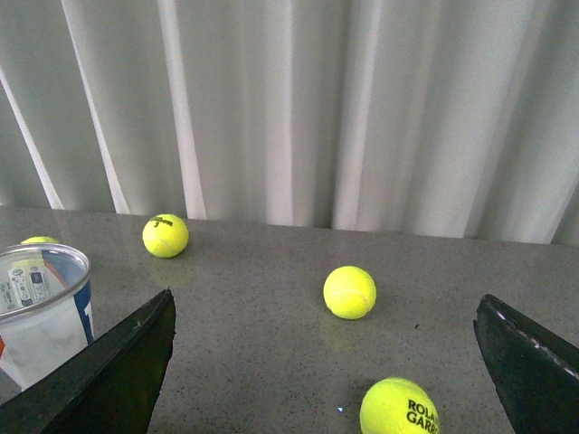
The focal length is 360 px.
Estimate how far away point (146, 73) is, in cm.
58.1
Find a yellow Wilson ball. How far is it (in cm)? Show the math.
Pixel: (396, 407)
Opposite edges: (361, 405), (433, 405)
Size in pixels = 433 - 361 = 72 px
Physical size ≈ 6.1 cm
Distance from the camera = focal length * physical size / size in pixels = 360 * 6.1 / 72 = 30.5 cm
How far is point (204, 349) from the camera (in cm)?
42.5
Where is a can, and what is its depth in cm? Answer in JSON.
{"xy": [45, 282], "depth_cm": 27.2}
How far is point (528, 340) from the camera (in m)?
0.079
